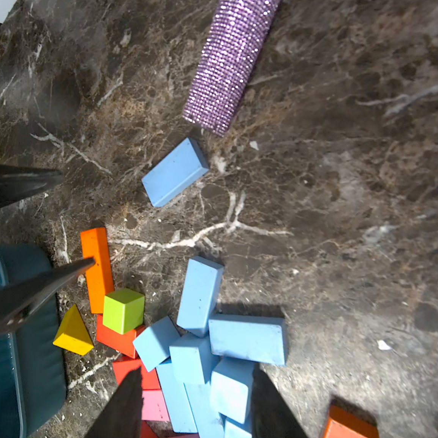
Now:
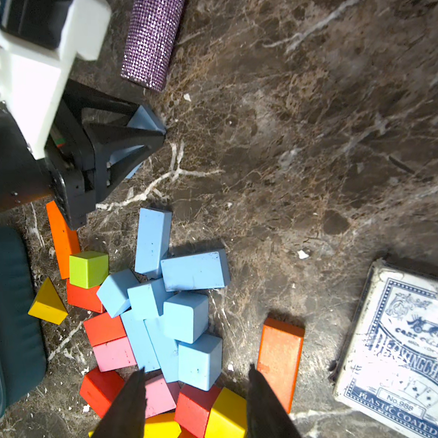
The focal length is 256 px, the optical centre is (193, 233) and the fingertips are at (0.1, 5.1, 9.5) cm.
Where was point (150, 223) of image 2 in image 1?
[200, 277]
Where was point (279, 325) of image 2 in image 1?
[348, 419]
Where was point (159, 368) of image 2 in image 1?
[196, 432]
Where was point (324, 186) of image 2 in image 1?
[420, 275]
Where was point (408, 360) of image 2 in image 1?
out of view
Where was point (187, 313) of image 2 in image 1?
[240, 391]
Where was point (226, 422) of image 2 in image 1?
out of view
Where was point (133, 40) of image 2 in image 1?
[200, 77]
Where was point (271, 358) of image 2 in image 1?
out of view
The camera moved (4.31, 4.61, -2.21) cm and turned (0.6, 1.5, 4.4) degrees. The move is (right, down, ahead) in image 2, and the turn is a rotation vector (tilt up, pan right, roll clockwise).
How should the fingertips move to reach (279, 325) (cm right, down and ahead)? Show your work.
In image 1: (348, 419)
Lens distortion: small
Corrected for the turn = (348, 419) rotated by (-0.6, -1.5, -4.4) degrees = (354, 408)
Parallax in y = 408 - 325 = 83 px
Pixels from centre = 408 - 233 = 175 px
Depth = (focal length · move down - pixels from centre · move ahead) / parallax = (256 · 4.61 - 175 · (-2.21)) / 83 = (1180.16 - (-386.75)) / 83 = 1566.91 / 83 = 18.9 cm
Right of the camera ≈ 6.4 cm
Down from the camera ≈ 6.3 cm
Offset = (right, down, depth) - fingertips = (6.4, 6.3, 18.9) - (0.1, 5.1, 9.5) = (6.3, 1.2, 9.4) cm
Between the fingers? no
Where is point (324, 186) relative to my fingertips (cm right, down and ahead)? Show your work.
In image 1: (420, 275)
Lens distortion: small
Corrected for the turn = (420, 275) rotated by (-0.6, -1.5, -4.4) degrees = (411, 260)
Parallax in x = 411 - 324 = 87 px
Pixels from centre = 411 - 193 = 218 px
Depth = (focal length · move right - pixels from centre · move ahead) / parallax = (256 · 4.31 - 218 · (-2.21)) / 87 = (1103.36 - (-481.78)) / 87 = 1585.14 / 87 = 18.2 cm
Right of the camera ≈ 9.3 cm
Down from the camera ≈ -3.1 cm
Offset = (right, down, depth) - fingertips = (9.3, -3.1, 18.2) - (0.1, 5.1, 9.5) = (9.2, -8.2, 8.7) cm
Between the fingers? no
